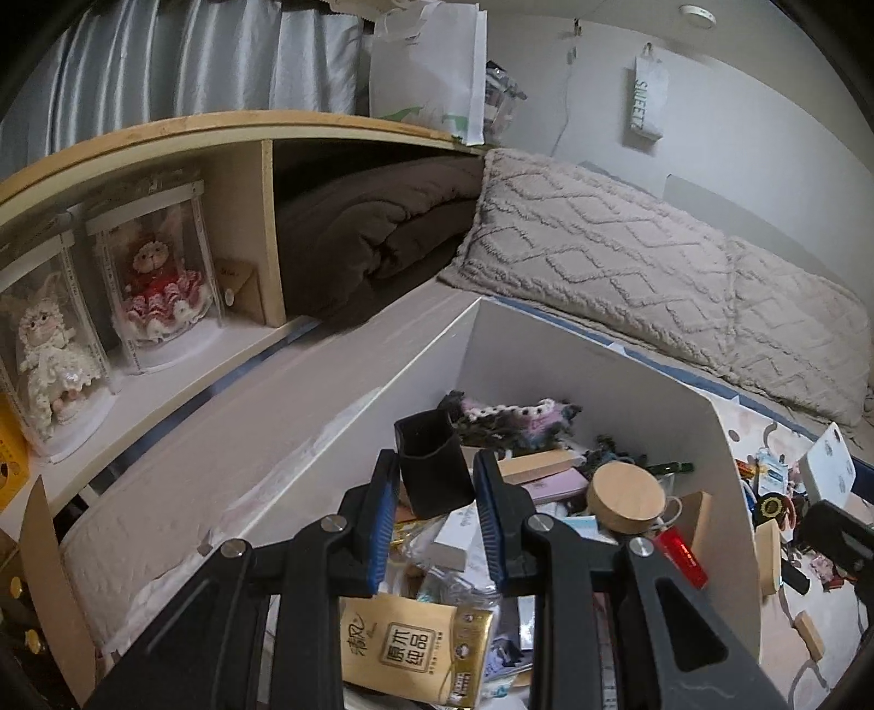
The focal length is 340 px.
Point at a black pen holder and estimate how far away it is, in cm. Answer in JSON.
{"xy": [431, 464], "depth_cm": 10.3}
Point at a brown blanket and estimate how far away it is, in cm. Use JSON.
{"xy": [371, 235], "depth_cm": 39.8}
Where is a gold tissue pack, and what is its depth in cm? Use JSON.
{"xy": [415, 650], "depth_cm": 11.3}
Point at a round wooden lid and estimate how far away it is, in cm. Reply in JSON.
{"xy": [625, 497], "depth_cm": 21.1}
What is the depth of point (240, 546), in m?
0.065
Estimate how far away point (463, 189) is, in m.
0.580
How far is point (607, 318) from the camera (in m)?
0.589
